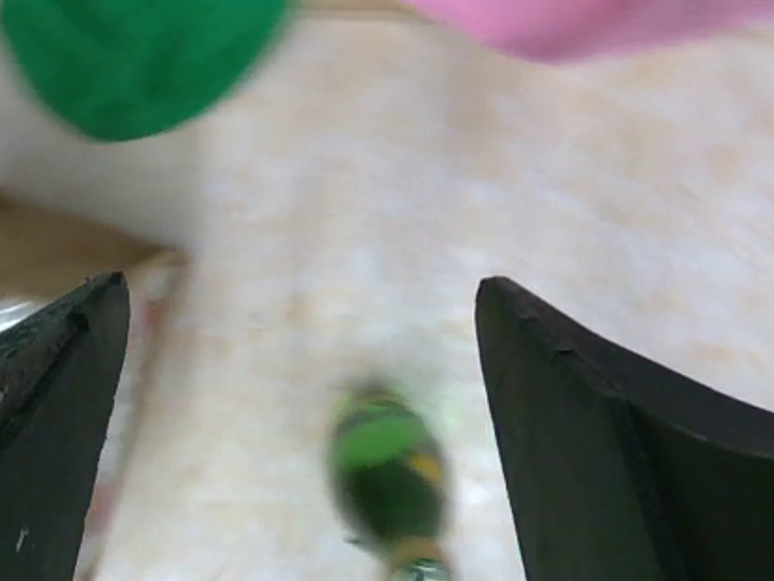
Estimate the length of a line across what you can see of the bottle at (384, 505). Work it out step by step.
Real size ≈ 5.6 cm
Edge pixels: (345, 521), (448, 480)
Apparent size = sqrt((448 - 345)^2 + (521 - 480)^2) = 111 px
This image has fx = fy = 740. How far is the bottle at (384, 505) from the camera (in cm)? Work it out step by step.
Distance from the camera = focal length * real size / apparent size = 740 * 5.6 / 111 = 37.3 cm
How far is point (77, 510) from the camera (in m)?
0.120
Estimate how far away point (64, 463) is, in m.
0.113
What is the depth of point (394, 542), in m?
0.317
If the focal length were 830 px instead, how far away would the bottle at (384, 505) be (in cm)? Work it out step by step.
Distance from the camera = focal length * real size / apparent size = 830 * 5.6 / 111 = 41.9 cm
